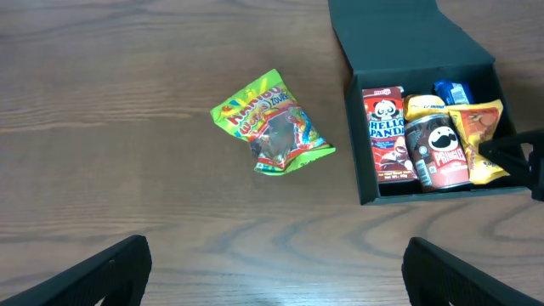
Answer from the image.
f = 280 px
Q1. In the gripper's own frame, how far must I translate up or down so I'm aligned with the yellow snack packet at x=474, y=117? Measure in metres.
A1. The gripper's vertical error to the yellow snack packet at x=474, y=117, expressed in its own frame, is 0.048 meters down.

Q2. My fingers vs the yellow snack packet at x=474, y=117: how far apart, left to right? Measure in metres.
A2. Roughly 0.273 meters to the right for the yellow snack packet at x=474, y=117.

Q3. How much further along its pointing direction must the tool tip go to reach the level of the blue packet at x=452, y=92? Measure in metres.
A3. 0.342 meters ahead.

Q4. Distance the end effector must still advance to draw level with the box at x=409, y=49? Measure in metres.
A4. The box at x=409, y=49 is 0.379 meters ahead.

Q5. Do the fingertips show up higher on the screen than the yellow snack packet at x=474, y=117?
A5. No.

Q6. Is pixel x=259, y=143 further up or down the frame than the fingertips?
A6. Pixel x=259, y=143 is further up in the frame.

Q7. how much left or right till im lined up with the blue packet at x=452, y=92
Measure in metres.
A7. Something like 0.271 meters to the right.

